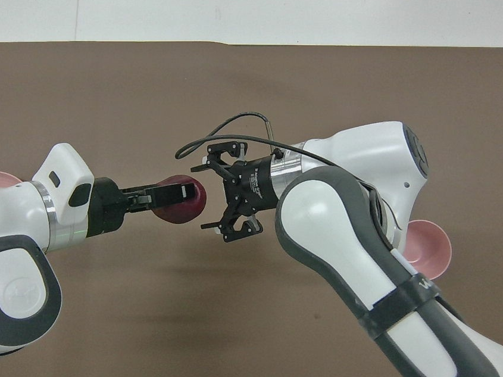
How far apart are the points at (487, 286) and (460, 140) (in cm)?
31.9
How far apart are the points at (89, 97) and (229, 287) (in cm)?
51.8
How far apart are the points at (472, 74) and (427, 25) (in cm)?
15.5
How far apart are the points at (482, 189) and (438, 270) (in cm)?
21.6
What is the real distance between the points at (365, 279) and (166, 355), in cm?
59.5
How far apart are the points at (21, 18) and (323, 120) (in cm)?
73.0
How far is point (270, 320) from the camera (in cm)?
85.1
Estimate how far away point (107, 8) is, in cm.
94.0
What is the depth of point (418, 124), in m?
0.904
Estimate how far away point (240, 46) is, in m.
0.933
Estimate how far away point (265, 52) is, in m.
0.929
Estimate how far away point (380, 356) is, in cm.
84.1
